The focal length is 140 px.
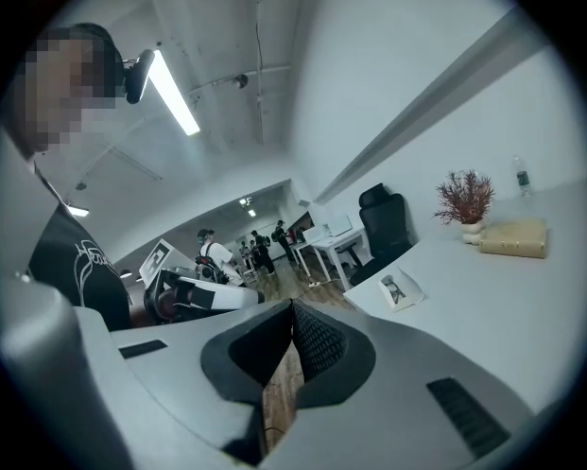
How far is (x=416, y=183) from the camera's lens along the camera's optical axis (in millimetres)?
876

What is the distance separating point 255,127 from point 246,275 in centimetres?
449.6

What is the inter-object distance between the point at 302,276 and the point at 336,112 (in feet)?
10.318

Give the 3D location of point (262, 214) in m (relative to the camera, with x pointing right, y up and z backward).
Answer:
(-1.103, 0.735, -4.952)

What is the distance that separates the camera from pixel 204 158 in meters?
2.532

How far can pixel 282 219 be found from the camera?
199.13 inches

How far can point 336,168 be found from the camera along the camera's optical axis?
1577mm

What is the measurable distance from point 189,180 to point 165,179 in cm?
62.8

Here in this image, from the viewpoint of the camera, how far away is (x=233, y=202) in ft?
9.086

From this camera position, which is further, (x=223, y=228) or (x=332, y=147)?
(x=223, y=228)

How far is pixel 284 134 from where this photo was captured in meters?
2.546

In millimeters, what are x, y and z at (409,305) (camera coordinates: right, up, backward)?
(310, -190, -298)

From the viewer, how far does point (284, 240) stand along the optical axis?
495.9 cm

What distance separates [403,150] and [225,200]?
2.801 meters

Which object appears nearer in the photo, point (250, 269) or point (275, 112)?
point (275, 112)

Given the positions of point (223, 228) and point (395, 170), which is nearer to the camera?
point (395, 170)

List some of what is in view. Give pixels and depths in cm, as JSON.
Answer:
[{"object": "case", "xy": [400, 287], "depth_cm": 37.8}]

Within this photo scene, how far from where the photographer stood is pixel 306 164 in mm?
2267
